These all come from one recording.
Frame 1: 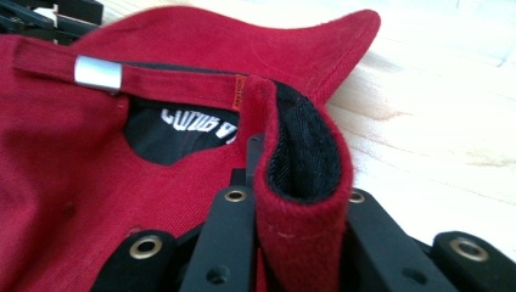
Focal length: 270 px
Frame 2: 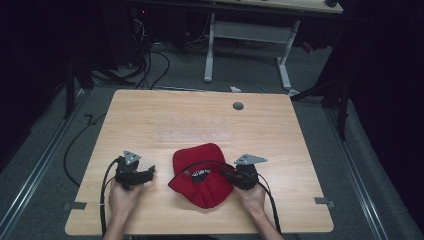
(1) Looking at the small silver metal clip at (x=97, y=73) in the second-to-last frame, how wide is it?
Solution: about 1.8 centimeters
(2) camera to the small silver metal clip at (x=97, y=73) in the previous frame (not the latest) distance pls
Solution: about 15.6 centimeters
